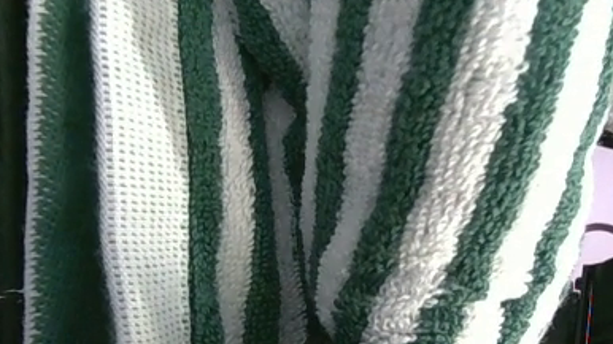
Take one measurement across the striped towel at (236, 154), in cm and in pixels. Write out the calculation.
Physical span ≈ 9.3 cm
Edges: (29, 153), (588, 156)
Span in pixels = √((588 − 29)² + (156 − 153)²) = 559 px
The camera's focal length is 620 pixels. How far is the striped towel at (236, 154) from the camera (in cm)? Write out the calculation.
Distance from the camera = focal length × physical span / span in pixels = 620 × 9.3 / 559 = 10.3 cm
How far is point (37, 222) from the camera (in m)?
0.098
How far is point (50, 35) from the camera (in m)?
0.096
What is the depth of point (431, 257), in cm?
10.8
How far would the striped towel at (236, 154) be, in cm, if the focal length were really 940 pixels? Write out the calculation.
Distance from the camera = focal length × physical span / span in pixels = 940 × 9.3 / 559 = 15.6 cm
